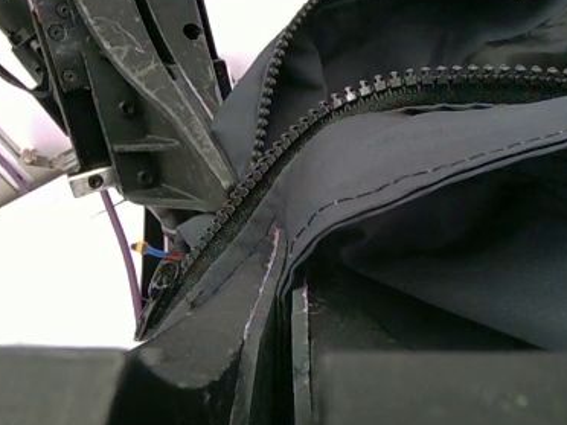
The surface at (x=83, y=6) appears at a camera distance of twenty-three centimetres.
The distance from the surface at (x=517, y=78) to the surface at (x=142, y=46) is fourteen centimetres.
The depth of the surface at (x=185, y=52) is twenty-three centimetres.
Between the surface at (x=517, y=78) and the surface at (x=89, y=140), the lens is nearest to the surface at (x=517, y=78).
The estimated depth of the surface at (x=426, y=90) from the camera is seventeen centimetres.
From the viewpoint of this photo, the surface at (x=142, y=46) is twenty-three centimetres away.
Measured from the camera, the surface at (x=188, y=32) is twenty-four centimetres away.
